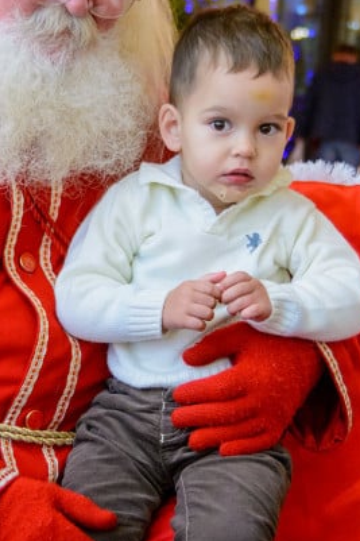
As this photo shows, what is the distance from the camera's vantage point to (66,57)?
2.05m

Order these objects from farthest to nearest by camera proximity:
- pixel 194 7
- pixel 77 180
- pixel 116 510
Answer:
1. pixel 194 7
2. pixel 77 180
3. pixel 116 510

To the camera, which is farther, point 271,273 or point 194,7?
point 194,7

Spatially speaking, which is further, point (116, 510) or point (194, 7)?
point (194, 7)

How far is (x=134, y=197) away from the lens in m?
1.95

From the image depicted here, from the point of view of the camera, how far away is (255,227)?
192 cm

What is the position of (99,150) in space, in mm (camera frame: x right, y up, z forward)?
(-137, 202, 2068)

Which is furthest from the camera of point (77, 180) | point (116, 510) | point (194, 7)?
point (194, 7)

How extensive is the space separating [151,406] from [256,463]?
0.19 metres

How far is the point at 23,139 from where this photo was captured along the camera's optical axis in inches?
77.2

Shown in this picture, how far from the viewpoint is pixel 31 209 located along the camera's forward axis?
6.56 ft

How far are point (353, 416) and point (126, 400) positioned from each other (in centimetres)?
56

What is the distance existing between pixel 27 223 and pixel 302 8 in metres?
9.14

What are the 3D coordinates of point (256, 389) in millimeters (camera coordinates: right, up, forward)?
(112, -174, 1807)

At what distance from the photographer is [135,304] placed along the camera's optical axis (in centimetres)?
180

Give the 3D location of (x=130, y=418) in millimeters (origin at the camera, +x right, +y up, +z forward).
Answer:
(-75, -224, 1848)

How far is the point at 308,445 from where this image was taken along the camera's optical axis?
205 cm

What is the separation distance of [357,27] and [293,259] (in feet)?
29.0

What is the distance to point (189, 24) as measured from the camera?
1.99m

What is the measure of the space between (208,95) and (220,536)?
652 millimetres

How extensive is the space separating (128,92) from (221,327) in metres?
0.48

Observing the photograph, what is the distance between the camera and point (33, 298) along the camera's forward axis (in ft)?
6.29

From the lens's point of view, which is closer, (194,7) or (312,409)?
(312,409)
